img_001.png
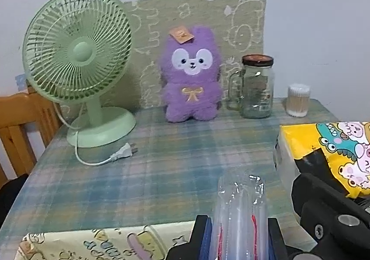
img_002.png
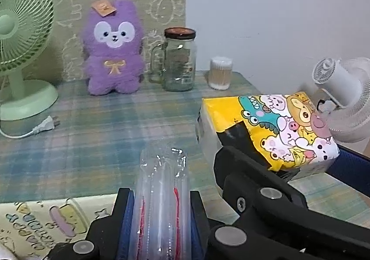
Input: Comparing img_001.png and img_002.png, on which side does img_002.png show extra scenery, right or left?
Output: right
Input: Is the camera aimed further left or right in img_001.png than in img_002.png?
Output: left
